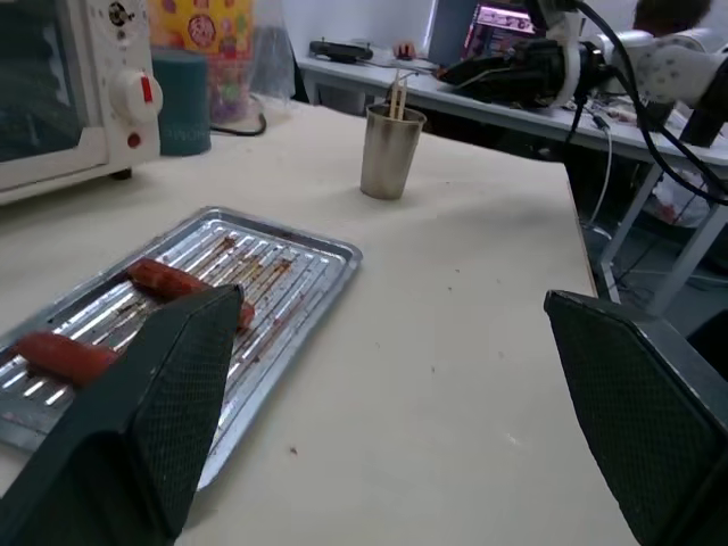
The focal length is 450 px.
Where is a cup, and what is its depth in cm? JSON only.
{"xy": [390, 145], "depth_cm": 42.5}
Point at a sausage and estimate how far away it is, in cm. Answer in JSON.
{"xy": [80, 363], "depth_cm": 20.5}
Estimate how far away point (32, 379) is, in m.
0.204
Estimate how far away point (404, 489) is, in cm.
19.1
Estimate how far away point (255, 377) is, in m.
0.226
